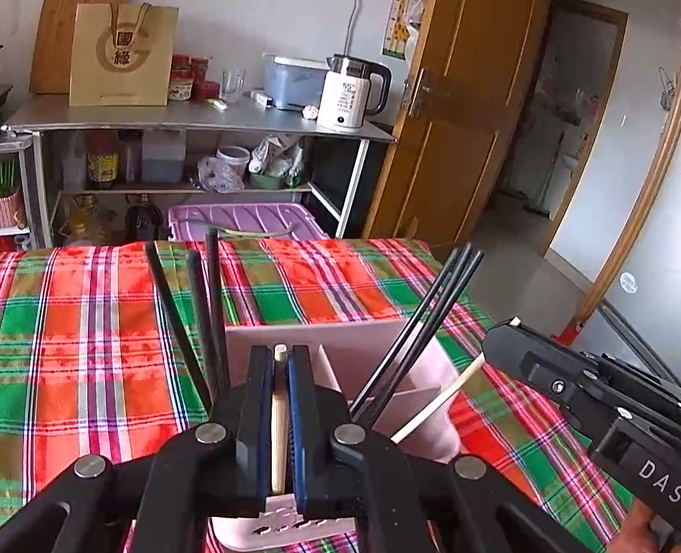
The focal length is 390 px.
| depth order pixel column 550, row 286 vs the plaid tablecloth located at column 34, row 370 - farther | Pixel column 550, row 286 |
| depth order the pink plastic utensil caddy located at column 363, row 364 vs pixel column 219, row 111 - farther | Pixel column 219, row 111 |
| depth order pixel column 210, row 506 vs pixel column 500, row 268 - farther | Pixel column 500, row 268 |
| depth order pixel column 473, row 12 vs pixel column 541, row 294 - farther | Pixel column 541, row 294 |
